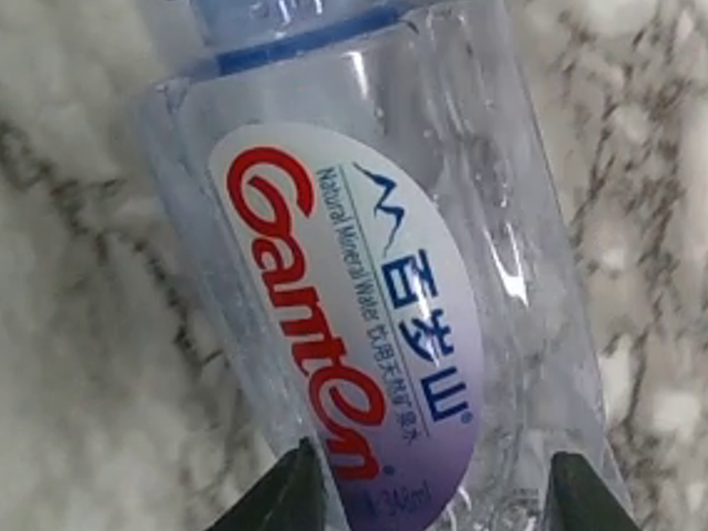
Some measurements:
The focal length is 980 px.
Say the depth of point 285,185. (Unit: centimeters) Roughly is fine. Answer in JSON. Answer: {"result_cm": 13}
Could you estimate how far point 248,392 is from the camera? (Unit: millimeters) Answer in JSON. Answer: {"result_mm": 179}
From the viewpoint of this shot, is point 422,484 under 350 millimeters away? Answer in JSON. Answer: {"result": true}
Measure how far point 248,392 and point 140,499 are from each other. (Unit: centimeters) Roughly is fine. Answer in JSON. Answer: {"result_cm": 3}
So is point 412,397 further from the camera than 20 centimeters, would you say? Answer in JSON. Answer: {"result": false}
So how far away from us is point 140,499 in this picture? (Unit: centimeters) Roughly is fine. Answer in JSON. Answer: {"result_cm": 18}
